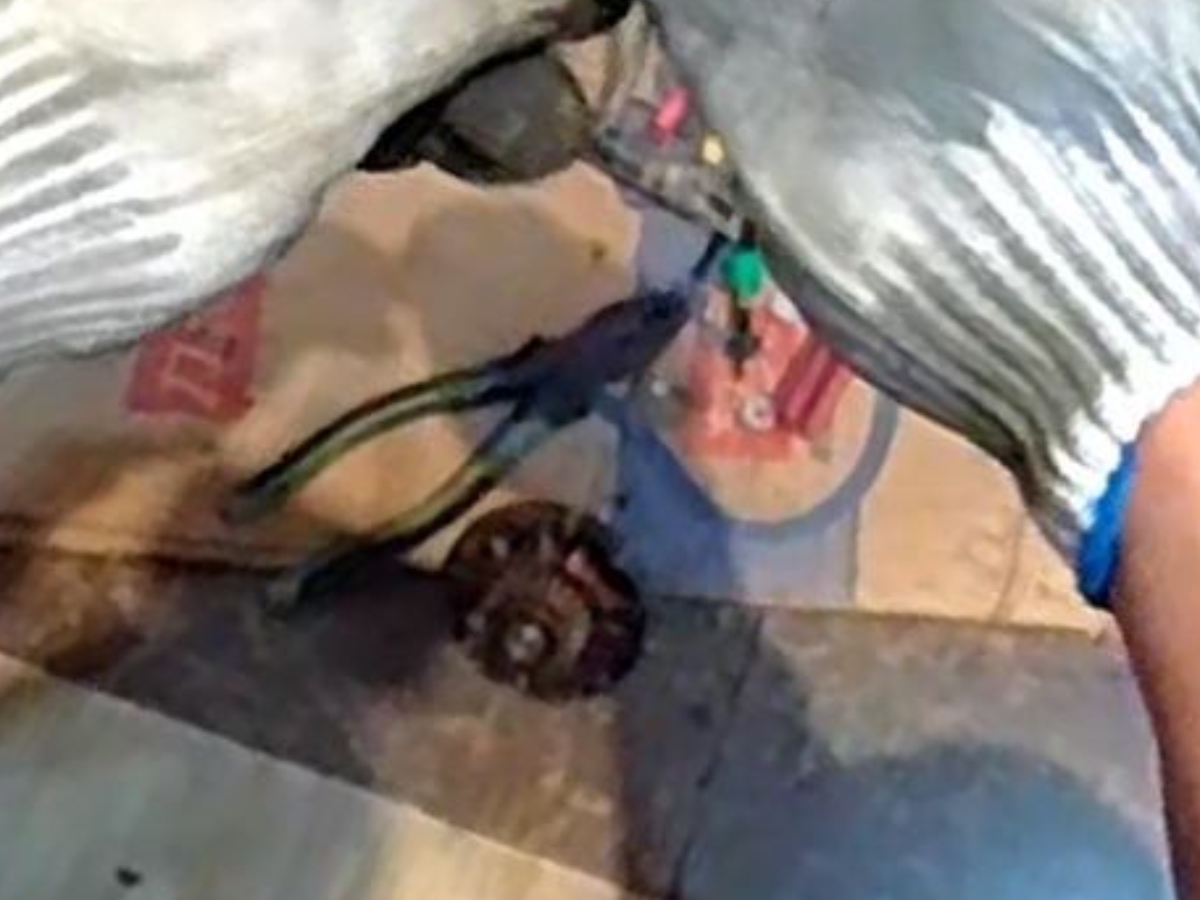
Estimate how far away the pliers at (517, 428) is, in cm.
82.2
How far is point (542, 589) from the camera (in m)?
0.754
